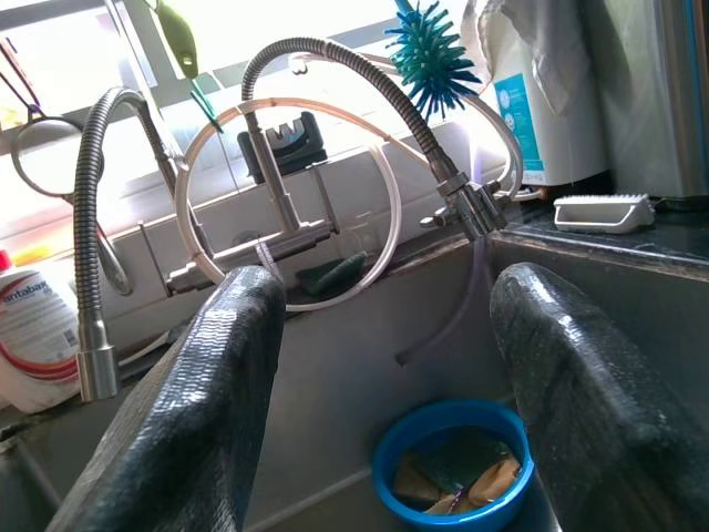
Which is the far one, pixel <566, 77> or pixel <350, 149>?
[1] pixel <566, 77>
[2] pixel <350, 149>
2
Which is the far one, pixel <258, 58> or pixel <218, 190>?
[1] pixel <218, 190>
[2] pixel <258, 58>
1
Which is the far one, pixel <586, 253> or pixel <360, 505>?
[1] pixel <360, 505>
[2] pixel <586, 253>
1
